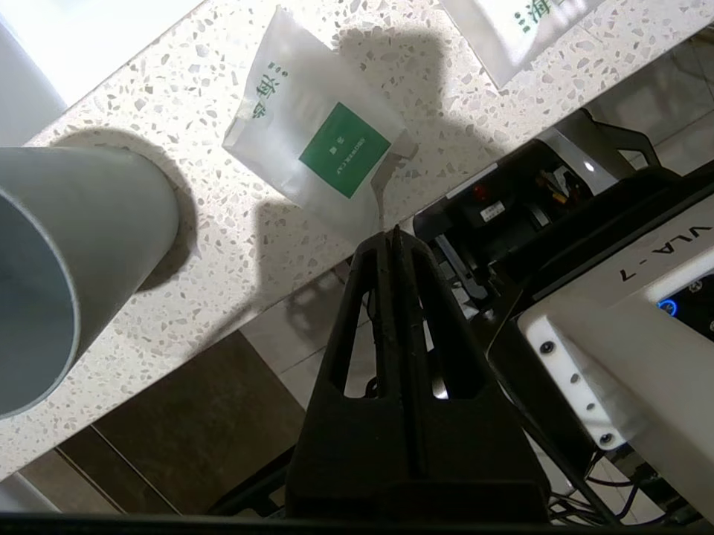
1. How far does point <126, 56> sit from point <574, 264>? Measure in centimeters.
30.6 cm
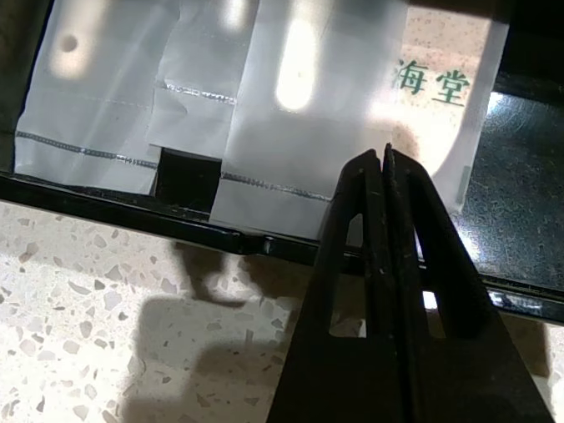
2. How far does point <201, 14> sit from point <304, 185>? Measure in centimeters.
5.2 cm
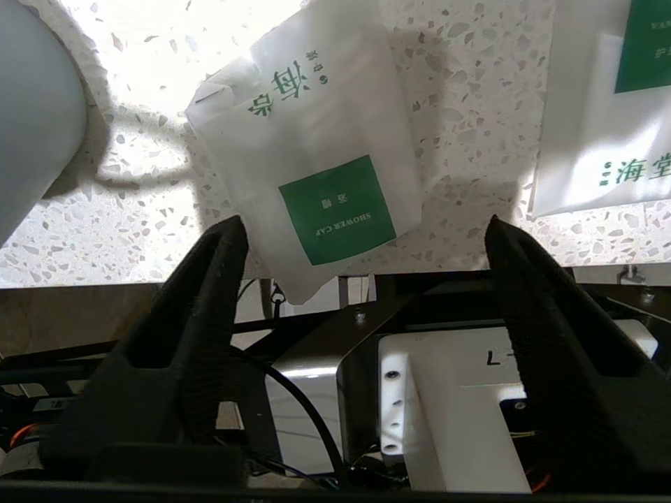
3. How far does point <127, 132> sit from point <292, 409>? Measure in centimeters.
24.7 cm
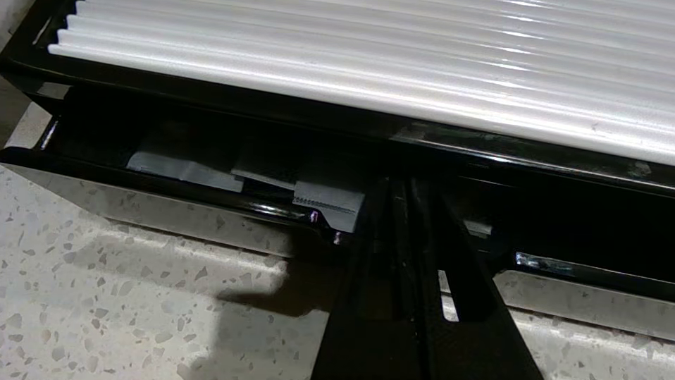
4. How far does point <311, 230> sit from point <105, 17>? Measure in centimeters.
7.6 cm
